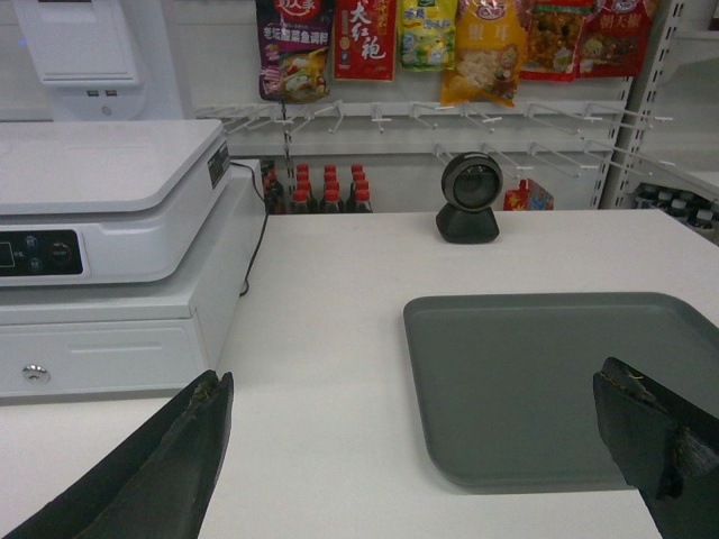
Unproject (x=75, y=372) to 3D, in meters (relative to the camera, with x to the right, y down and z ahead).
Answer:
(-0.256, 0.084, 0.388)

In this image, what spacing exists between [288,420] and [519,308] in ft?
0.999

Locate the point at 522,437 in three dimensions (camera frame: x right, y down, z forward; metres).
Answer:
(0.128, 0.136, 0.378)

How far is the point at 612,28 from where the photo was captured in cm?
103.0

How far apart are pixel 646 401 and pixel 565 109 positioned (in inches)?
48.75

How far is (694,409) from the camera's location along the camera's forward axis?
0.269 ft

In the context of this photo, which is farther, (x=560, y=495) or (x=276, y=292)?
(x=276, y=292)

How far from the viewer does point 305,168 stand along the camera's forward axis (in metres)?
1.142

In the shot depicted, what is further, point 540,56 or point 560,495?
point 540,56

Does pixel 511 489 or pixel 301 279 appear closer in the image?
pixel 511 489

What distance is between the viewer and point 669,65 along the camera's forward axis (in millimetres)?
1113

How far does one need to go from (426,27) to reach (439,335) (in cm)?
80.7

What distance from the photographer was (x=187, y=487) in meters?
0.083

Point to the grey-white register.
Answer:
(107, 202)

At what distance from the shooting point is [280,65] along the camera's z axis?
40.43 inches

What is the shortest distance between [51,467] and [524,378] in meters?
0.414

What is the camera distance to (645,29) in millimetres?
1026

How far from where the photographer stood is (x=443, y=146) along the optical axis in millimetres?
1182
